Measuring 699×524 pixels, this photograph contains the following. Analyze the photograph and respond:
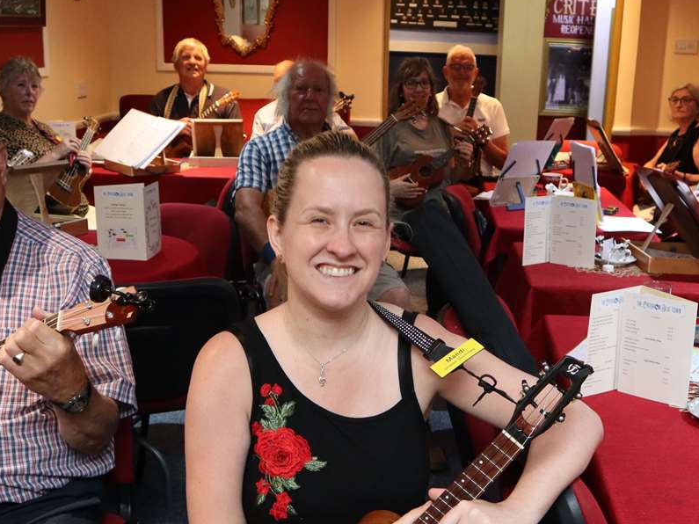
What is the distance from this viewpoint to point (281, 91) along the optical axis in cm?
427

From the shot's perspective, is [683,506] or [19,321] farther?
[19,321]

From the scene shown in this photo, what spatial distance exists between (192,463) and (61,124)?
175 inches

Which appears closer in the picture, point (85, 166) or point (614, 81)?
point (85, 166)

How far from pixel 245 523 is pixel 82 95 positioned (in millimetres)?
7212

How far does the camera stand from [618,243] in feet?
11.6

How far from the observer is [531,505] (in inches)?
55.6

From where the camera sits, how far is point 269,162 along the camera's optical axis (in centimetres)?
397

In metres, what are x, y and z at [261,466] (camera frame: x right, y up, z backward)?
(-0.15, -0.35, -1.54)

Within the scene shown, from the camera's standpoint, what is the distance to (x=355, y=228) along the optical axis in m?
1.53

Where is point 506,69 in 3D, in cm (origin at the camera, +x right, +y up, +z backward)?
(166, 203, -957)

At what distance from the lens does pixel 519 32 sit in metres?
9.45

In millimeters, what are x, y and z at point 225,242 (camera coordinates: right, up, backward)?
(-483, 73, -3618)

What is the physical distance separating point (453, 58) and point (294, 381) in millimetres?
5208

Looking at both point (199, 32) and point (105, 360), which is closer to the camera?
point (105, 360)

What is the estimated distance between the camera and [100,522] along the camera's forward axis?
6.32ft

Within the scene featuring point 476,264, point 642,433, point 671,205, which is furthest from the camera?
point 671,205

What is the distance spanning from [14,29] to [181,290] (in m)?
4.94

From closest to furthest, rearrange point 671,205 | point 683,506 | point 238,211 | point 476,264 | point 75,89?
point 683,506, point 476,264, point 671,205, point 238,211, point 75,89

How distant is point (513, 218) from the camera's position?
13.9 feet

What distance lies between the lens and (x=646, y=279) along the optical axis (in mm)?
3085

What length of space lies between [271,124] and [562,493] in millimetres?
4587

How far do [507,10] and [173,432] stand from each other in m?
6.88
